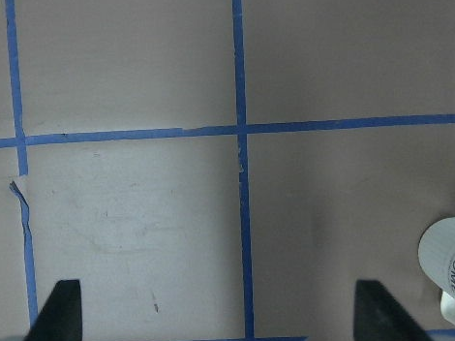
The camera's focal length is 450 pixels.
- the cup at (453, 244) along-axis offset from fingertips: 27.2 centimetres
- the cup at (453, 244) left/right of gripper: right
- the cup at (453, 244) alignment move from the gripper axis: right 25.7 centimetres / down 8.5 centimetres
